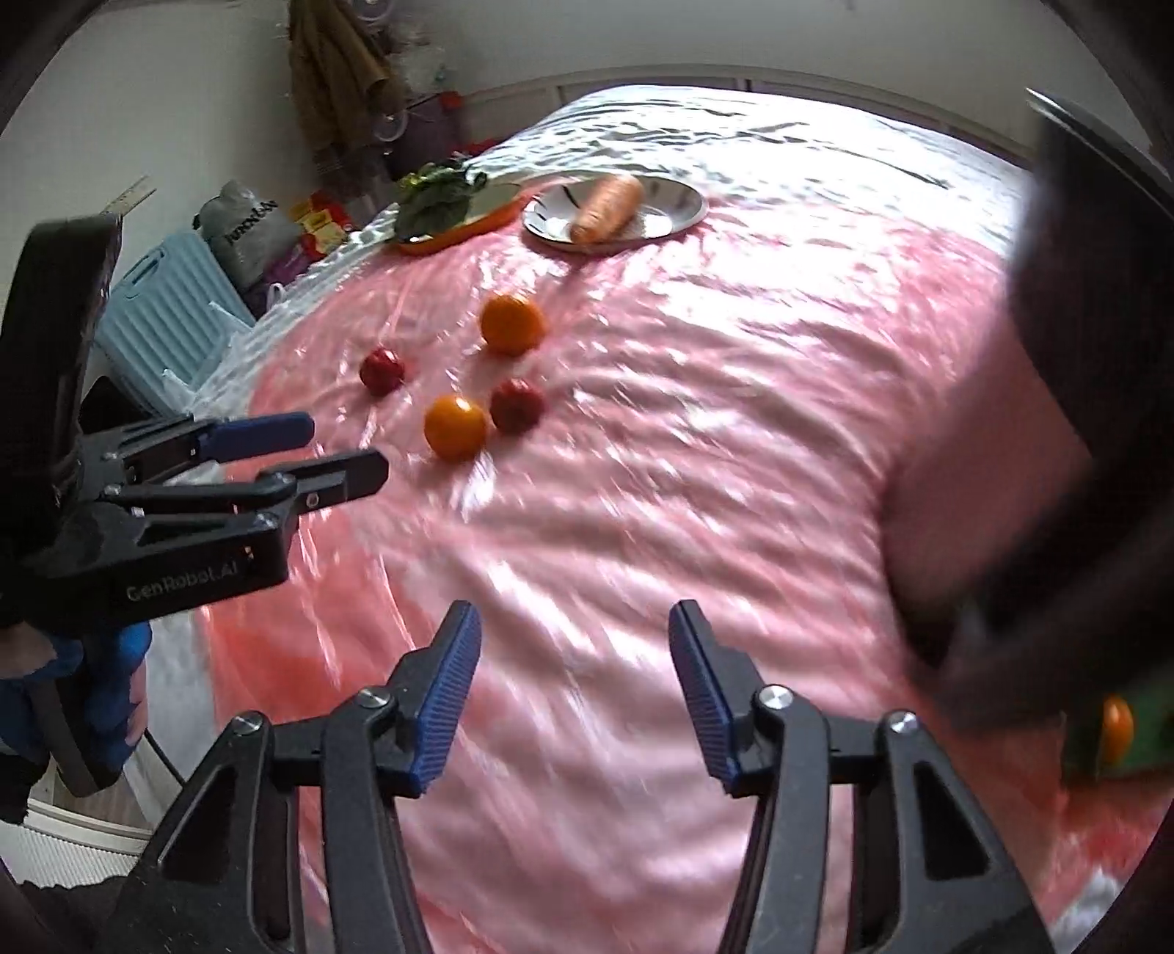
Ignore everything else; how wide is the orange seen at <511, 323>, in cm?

4.8 centimetres

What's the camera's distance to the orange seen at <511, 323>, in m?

0.302 metres

